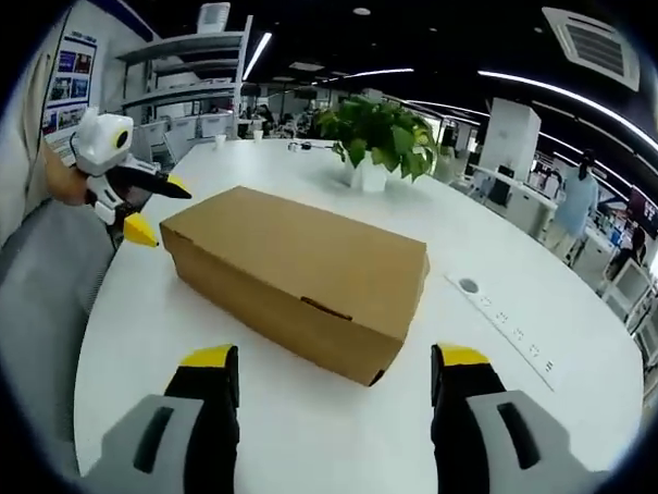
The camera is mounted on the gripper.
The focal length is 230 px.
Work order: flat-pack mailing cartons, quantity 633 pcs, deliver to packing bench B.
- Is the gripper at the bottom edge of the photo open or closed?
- The gripper is open, with a wide gap between its two fingers.
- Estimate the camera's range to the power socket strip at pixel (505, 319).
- Roughly 275 mm
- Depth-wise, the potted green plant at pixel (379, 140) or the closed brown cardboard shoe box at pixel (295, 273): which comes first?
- The closed brown cardboard shoe box
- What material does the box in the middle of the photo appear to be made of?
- Brown cardboard
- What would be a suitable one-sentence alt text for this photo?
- A closed brown box sits on a white table in an office, with gripper fingers in the foreground and a leafy green plant behind.
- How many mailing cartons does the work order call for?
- The work order calls for 633 pcs.
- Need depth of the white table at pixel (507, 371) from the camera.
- Roughly 195 mm
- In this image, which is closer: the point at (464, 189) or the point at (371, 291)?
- The point at (371, 291)
